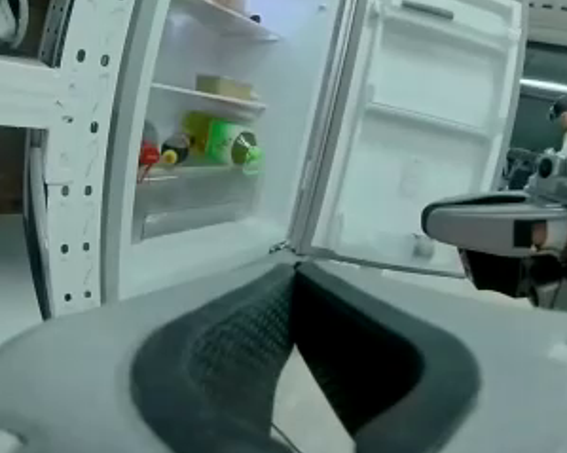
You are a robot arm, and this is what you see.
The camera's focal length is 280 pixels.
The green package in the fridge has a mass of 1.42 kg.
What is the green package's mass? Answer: 1.42 kg
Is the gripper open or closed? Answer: The gripper's fingertips are together, so it looks closed.
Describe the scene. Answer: A wrist camera looks past dark, textured gripper fingers toward a white refrigerator with its door wide open. A few items, including a green package and some bottles, sit on the shelves inside. A white perforated metal rack stands on the left, and part of another robotic device is visible on the right.
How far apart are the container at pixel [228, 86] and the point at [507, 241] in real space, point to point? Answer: About 0.628 meters.
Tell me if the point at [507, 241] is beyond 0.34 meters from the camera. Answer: No
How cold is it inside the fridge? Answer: I can't tell the temperature inside the fridge from a photo.
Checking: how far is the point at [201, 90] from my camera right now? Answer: Its depth is about 0.651 meters.
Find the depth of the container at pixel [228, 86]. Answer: The depth is 0.612 meters.
